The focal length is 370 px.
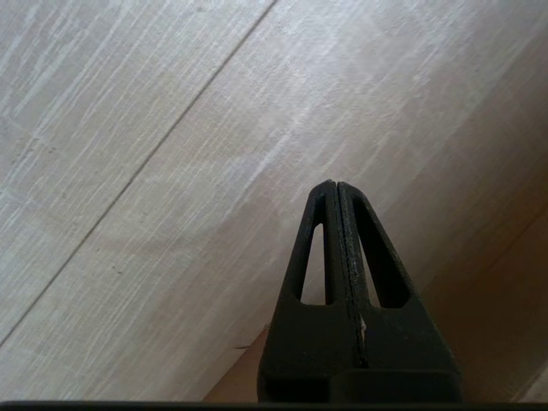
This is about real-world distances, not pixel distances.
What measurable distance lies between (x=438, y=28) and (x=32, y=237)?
278mm

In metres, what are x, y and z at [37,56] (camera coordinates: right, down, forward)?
(-0.114, -0.072, 0.189)

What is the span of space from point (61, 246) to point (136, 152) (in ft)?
0.234

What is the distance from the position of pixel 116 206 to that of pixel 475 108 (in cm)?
24.9

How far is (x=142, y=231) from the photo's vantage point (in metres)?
0.232

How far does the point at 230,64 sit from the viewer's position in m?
0.212

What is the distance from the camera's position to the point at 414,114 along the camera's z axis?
254 mm

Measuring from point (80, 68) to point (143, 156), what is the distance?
0.171 ft

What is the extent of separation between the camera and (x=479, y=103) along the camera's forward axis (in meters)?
0.258

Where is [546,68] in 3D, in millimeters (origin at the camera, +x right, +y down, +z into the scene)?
(196, -99, 255)

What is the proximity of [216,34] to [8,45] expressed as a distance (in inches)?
3.81

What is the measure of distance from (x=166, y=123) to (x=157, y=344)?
149 millimetres

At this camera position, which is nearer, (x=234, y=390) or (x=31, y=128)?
(x=31, y=128)

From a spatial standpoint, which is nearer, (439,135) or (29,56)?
(29,56)

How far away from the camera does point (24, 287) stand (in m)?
0.227

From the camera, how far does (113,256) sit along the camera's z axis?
0.233 metres

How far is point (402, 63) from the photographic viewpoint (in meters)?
0.240

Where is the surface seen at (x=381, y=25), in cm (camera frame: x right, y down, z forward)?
(6.6, -11.2, 22.8)

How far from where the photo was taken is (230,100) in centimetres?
21.9

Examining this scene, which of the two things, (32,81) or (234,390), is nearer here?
(32,81)

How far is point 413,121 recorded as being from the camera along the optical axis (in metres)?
0.255
